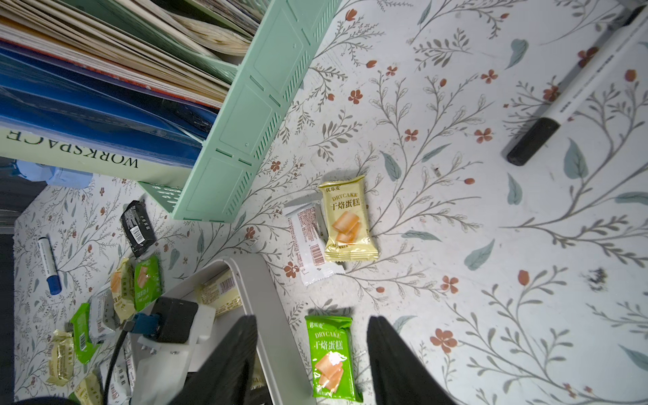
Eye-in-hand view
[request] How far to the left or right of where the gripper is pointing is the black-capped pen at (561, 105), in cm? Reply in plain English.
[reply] Measured left/right from the fingertips, the black-capped pen at (561, 105) sits 19.8 cm to the right.
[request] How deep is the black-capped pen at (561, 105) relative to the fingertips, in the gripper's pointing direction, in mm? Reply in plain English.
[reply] The gripper's remaining advance to be level with the black-capped pen at (561, 105) is 134 mm.
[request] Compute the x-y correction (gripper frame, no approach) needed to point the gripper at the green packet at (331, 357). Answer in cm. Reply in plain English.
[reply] The sideways and vertical offset from the gripper's axis to the green packet at (331, 357) is 1.7 cm to the right and 15.1 cm down.
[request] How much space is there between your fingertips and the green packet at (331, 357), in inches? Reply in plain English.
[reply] Measured from the fingertips, the green packet at (331, 357) is 6.7 in away.
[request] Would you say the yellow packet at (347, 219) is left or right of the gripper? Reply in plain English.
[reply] Horizontally, the yellow packet at (347, 219) is offset from the gripper to the right.
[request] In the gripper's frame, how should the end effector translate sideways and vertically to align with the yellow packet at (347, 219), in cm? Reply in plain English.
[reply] Aligning the claw with the yellow packet at (347, 219) in the gripper's own frame takes 3.3 cm to the right and 3.8 cm down.
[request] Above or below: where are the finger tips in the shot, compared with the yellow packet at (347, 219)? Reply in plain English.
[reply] The finger tips appear below the yellow packet at (347, 219) in the shot.
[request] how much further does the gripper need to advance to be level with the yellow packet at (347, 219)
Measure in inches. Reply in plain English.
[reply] Ignoring sideways offset, the yellow packet at (347, 219) is ahead of the fingertips along the gripper's axis by 5.6 in.
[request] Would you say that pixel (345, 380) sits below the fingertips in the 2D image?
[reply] Yes.
